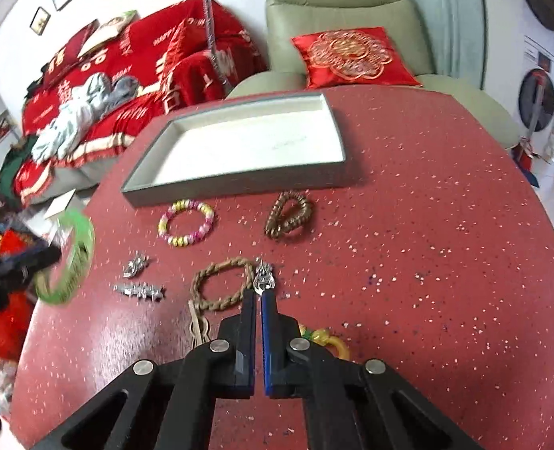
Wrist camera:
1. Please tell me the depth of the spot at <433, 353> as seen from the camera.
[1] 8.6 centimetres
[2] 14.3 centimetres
[2]
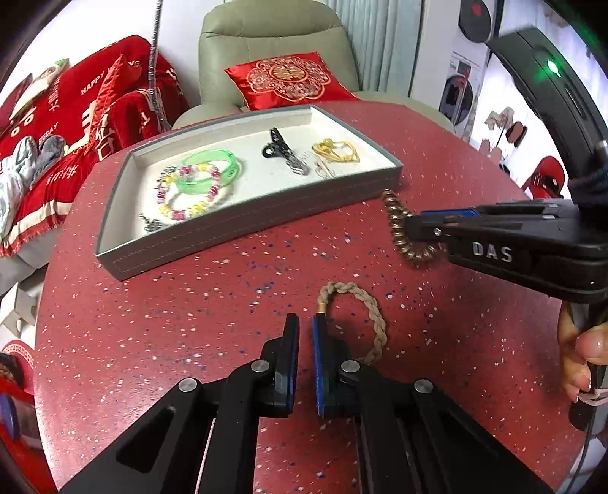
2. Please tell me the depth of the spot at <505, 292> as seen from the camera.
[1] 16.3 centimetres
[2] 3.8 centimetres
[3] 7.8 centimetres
[1]
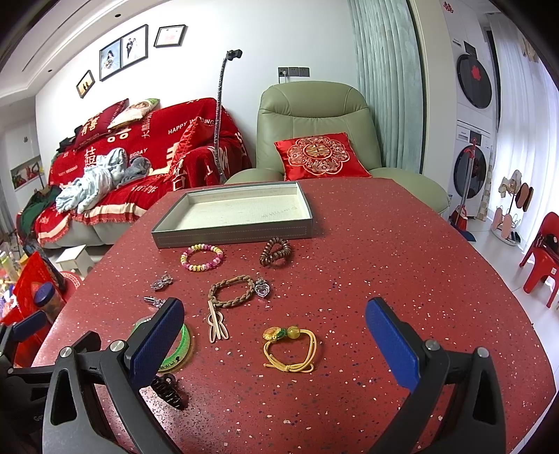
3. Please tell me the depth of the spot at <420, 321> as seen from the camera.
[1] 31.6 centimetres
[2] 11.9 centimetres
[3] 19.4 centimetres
[3]
